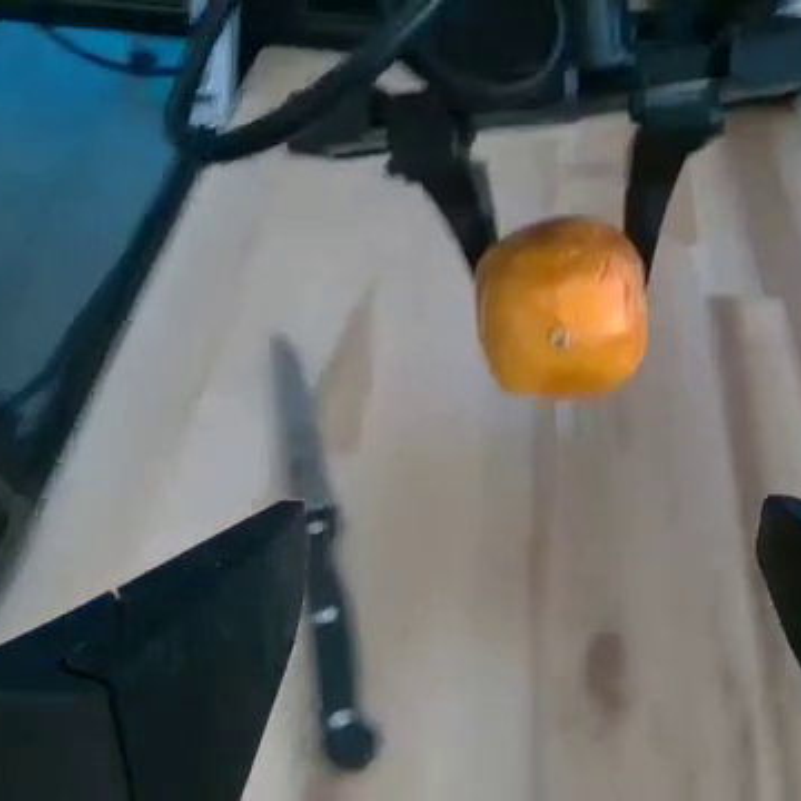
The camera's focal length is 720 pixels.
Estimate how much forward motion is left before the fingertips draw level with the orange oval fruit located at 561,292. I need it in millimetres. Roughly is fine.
111 mm
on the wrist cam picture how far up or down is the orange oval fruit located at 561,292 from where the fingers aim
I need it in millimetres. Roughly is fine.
12 mm up
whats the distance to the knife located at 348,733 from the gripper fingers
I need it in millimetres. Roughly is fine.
192 mm
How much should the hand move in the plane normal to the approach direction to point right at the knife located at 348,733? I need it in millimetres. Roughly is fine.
59 mm left / 149 mm down
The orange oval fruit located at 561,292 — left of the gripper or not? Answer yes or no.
no
